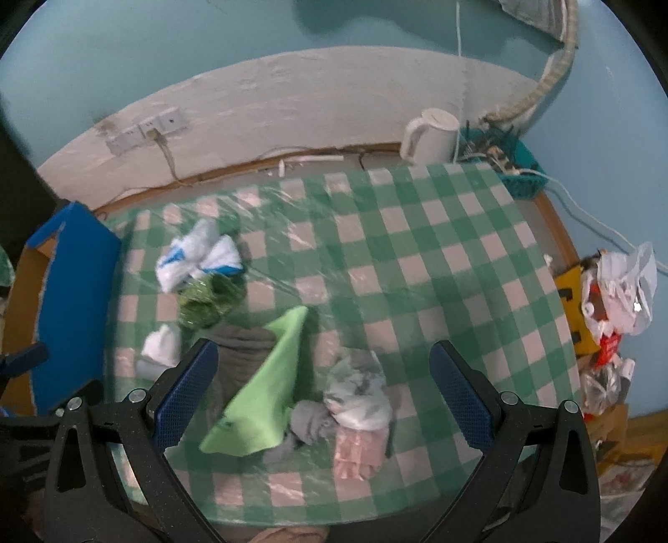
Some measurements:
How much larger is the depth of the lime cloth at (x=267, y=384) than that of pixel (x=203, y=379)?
9 cm.

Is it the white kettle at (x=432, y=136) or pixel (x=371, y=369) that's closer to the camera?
Pixel (x=371, y=369).

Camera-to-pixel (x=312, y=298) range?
28 cm.

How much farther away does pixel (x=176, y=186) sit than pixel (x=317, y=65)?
31 cm.

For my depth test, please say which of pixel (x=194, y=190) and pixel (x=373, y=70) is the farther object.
Pixel (x=194, y=190).

